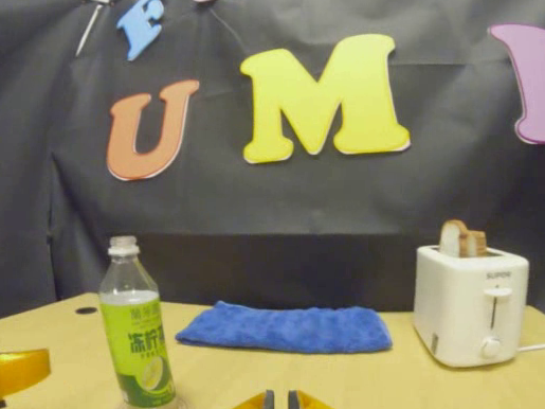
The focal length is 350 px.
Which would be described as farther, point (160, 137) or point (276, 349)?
point (160, 137)

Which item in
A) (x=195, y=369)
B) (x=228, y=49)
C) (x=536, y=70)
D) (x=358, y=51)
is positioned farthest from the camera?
(x=228, y=49)

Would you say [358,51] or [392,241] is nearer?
[392,241]

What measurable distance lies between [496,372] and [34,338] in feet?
2.51

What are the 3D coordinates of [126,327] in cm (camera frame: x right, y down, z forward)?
(-13.4, 12.2, 26.4)

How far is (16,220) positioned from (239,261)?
2.607 ft

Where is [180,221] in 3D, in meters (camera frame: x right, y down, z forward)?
(-0.218, 0.043, 0.774)

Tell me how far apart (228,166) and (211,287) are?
312 mm

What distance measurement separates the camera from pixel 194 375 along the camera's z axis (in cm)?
38.0

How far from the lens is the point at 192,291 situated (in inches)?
29.53

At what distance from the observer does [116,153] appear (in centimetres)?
89.7

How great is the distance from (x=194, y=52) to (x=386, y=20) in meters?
0.52

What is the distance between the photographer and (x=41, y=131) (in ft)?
3.19

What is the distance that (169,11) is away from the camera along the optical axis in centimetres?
92.6

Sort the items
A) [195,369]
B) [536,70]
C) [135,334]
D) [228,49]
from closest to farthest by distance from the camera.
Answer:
[135,334] → [195,369] → [536,70] → [228,49]

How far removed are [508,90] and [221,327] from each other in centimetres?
72.2

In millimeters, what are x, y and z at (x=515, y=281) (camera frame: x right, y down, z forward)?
(298, 97, 322)

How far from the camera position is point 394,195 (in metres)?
0.60

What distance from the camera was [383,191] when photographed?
61.1cm

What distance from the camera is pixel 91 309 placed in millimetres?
675

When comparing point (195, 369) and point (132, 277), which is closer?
point (132, 277)

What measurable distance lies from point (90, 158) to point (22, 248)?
1.339 feet

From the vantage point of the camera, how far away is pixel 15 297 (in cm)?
81.2
